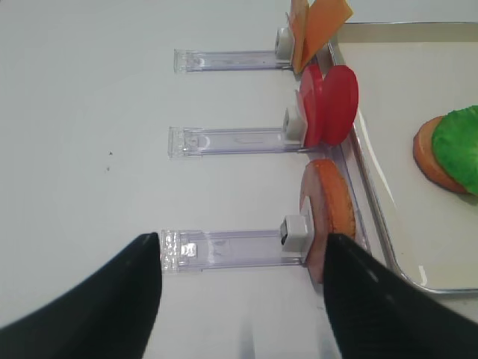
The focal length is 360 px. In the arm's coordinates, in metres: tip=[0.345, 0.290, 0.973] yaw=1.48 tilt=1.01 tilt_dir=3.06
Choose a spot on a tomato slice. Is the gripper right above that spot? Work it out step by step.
Tomato slice: pixel (340, 86)
Going straight down, the gripper lands at: (245, 356)
Gap right in the picture ≈ 0.095 m
Gap up in the picture ≈ 0.216 m
Picture right, in the arm's axes = (cos(yaw), sin(yaw)) = (cos(1.48), sin(1.48)) = (0.091, 0.996)
Picture up, in the arm's axes = (-sin(yaw), cos(yaw)) = (-0.996, 0.091)
Move = gap right × picture right + gap up × picture up = 0.095 × (0.091, 0.996) + 0.216 × (-0.996, 0.091) = (-0.206, 0.114) m
Target = tip + move = (0.345, 0.290) + (-0.206, 0.114) = (0.139, 0.404) m
Distance to move = √((-0.206)² + 0.114²) = 0.235 m
Lined up (within 0.02 m)? 0.235 ≥ 0.02, so no
